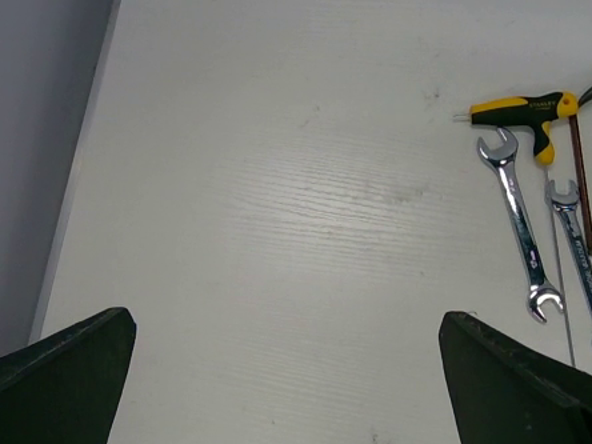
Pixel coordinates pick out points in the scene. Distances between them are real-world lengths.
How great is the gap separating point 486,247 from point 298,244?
5.58 inches

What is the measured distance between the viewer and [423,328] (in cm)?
37.8

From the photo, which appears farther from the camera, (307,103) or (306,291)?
(307,103)

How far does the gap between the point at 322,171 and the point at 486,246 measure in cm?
13.8

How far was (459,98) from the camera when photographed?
16.45 inches

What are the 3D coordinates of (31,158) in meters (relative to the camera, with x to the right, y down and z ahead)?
(-0.220, -0.053, 0.440)

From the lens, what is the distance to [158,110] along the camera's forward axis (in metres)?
0.45

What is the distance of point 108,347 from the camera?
0.13 metres

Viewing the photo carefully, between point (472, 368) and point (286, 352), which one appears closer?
point (472, 368)

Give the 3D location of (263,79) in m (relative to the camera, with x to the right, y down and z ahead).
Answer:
(-0.027, -0.119, 0.446)

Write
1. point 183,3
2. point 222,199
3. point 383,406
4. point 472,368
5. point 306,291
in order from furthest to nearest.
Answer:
point 183,3 > point 222,199 > point 306,291 > point 383,406 > point 472,368

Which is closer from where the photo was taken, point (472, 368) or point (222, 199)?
point (472, 368)

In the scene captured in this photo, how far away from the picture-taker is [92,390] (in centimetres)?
12.0

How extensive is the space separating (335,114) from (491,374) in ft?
1.13

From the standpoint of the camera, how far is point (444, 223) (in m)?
0.40

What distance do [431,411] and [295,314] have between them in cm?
12.2

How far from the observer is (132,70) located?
46.7cm

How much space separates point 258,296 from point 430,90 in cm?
21.4

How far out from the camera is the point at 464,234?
39.1 cm

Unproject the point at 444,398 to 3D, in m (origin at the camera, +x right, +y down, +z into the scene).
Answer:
(0.107, 0.126, 0.363)

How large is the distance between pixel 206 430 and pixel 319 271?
0.482ft

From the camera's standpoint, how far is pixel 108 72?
0.47 meters

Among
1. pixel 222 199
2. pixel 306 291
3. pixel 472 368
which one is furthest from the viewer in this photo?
pixel 222 199
